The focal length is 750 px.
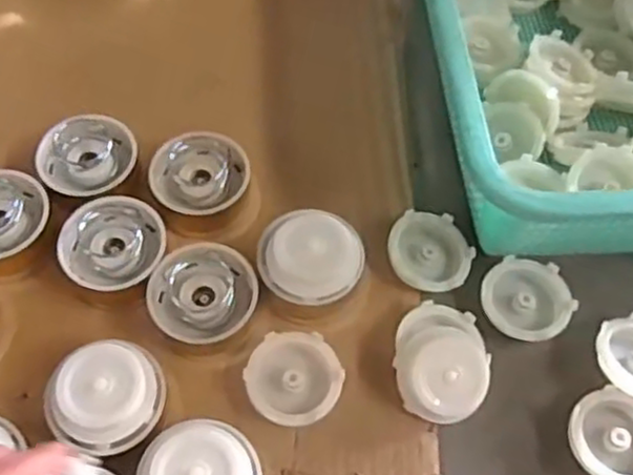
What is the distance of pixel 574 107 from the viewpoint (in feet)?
1.808

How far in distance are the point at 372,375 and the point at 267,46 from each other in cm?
28.6

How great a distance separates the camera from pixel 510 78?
0.544m

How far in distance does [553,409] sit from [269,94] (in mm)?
307

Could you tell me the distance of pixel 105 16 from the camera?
614mm

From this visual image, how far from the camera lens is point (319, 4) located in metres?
0.634

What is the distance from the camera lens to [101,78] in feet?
1.895

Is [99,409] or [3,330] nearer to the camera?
[99,409]

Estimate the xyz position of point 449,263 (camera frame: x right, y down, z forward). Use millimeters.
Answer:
(90, 17, 506)

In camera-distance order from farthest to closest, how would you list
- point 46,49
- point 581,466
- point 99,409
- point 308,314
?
point 46,49 → point 308,314 → point 581,466 → point 99,409

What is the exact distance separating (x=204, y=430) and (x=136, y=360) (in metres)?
0.055

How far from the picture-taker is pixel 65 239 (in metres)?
0.472

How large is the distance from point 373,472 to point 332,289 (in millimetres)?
110

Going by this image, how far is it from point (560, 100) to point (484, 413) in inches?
9.17

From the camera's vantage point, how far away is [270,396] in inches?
17.63

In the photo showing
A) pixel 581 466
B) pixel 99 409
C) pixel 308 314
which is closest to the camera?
pixel 99 409

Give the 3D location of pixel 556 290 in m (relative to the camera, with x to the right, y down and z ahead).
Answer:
(0.160, 0.035, 0.504)

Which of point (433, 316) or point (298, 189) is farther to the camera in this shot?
point (298, 189)

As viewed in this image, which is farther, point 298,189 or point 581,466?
point 298,189

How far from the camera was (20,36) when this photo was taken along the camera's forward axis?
0.599 metres

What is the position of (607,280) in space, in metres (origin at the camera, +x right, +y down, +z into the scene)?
(0.196, 0.029, 0.510)

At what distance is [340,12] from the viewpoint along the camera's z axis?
630 mm

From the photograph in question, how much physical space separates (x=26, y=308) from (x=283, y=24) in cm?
30.8
